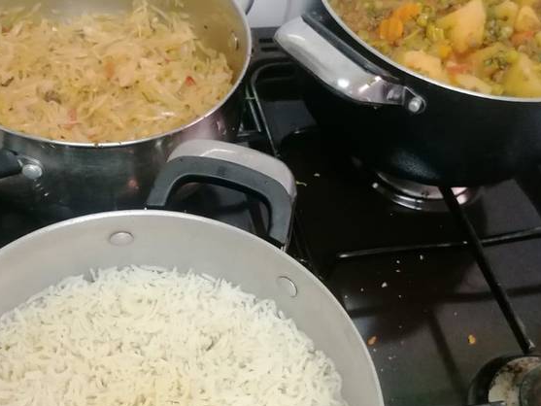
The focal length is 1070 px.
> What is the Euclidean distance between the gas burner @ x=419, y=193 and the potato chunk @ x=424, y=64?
130 millimetres
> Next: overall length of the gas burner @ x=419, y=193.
77 millimetres
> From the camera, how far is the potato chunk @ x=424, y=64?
713 millimetres
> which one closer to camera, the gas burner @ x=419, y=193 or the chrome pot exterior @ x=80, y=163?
the chrome pot exterior
